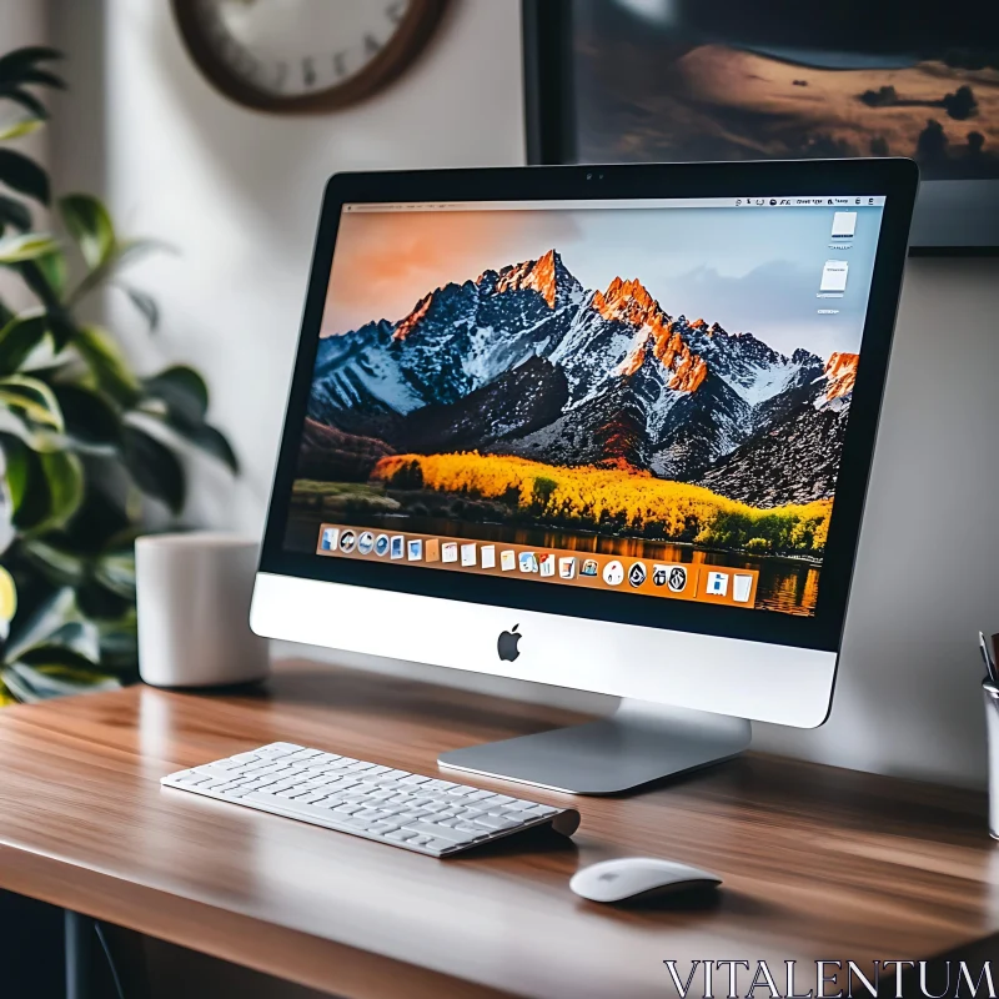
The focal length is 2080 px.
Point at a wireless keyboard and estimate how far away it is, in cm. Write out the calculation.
Pixel: (366, 798)
Edges: (164, 779), (576, 828)
Size in the image = √((576 − 164)² + (828 − 779)²) = 415 px
True size ≈ 30.2 cm
Depth = focal length × true size / size in the image = 2080 × 30.2 / 415 = 151.4 cm
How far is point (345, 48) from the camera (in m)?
2.090
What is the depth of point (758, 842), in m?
1.493
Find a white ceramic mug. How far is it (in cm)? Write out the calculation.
Pixel: (197, 610)
Edges: (185, 533), (209, 686)
Size in the image = √((209 − 185)² + (686 − 533)²) = 155 px
True size ≈ 14.2 cm
Depth = focal length × true size / size in the image = 2080 × 14.2 / 155 = 190.6 cm
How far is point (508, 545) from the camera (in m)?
1.676
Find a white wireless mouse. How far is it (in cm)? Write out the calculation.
Pixel: (638, 879)
Edges: (570, 882), (717, 875)
Size in the image = √((717 − 570)² + (882 − 875)²) = 147 px
True size ≈ 9.5 cm
Depth = focal length × true size / size in the image = 2080 × 9.5 / 147 = 134.4 cm
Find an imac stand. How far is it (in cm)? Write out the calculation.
Pixel: (610, 751)
Edges: (445, 768), (749, 733)
Size in the image = √((749 − 445)² + (768 − 733)²) = 306 px
True size ≈ 24.8 cm
Depth = focal length × true size / size in the image = 2080 × 24.8 / 306 = 168.6 cm
